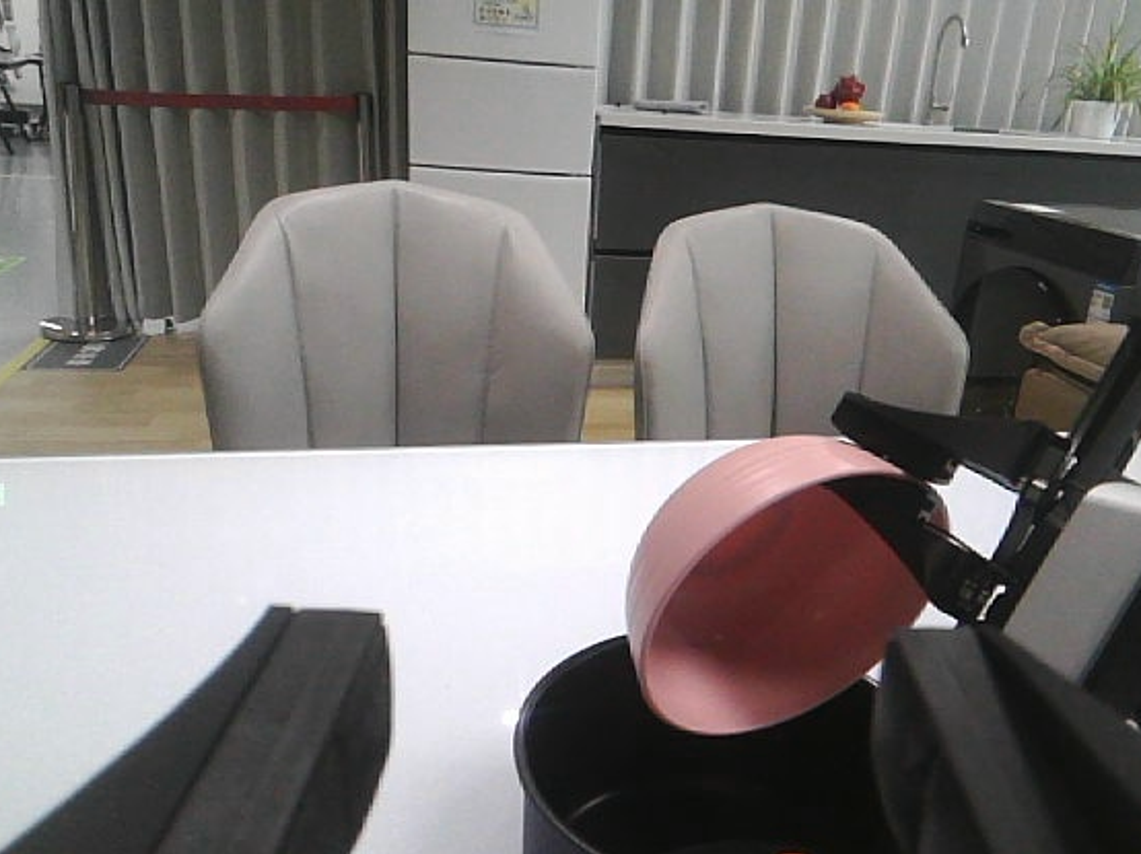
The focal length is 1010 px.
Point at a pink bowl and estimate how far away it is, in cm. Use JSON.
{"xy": [769, 585], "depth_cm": 41.9}
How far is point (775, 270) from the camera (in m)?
1.443
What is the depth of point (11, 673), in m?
0.554
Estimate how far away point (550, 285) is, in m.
1.314
